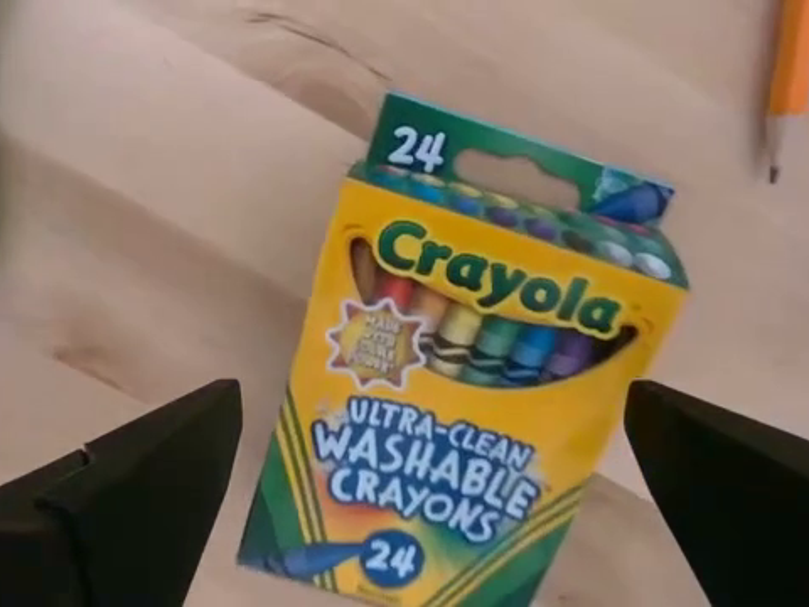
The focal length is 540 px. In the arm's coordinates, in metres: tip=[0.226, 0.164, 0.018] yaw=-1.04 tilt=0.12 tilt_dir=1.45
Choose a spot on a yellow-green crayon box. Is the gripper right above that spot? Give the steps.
Yellow-green crayon box: pixel (496, 300)
Where the gripper would land: (452, 396)
Error right in the image ≈ 0.008 m
Error up in the image ≈ 0.020 m
Image right, in the arm's axes = (cos(yaw), sin(yaw)) = (cos(-1.04), sin(-1.04)) = (0.506, -0.862)
Image up, in the arm's axes = (-sin(yaw), cos(yaw)) = (0.862, 0.506)
Move = error right × image right + error up × image up = 0.008 × (0.506, -0.862) + 0.020 × (0.862, 0.506) = (0.021, 0.003) m
New position = tip + move = (0.226, 0.164) + (0.021, 0.003) = (0.247, 0.167) m
Distance to move = √(0.021² + 0.003²) = 0.021 m
Lined up (within 0.02 m)? 0.021 ≥ 0.02, so no
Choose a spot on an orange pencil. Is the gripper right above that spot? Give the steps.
Orange pencil: pixel (791, 75)
Where the gripper would land: (452, 396)
Error right in the image ≈ 0.068 m
Error up in the image ≈ 0.063 m
Image right, in the arm's axes = (cos(yaw), sin(yaw)) = (cos(-1.04), sin(-1.04)) = (0.506, -0.862)
Image up, in the arm's axes = (-sin(yaw), cos(yaw)) = (0.862, 0.506)
Move = error right × image right + error up × image up = 0.068 × (0.506, -0.862) + 0.063 × (0.862, 0.506) = (0.089, -0.027) m
New position = tip + move = (0.226, 0.164) + (0.089, -0.027) = (0.315, 0.137) m
Distance to move = √(0.089² + (-0.027)²) = 0.093 m
Lined up (within 0.02 m)? 0.093 ≥ 0.02, so no
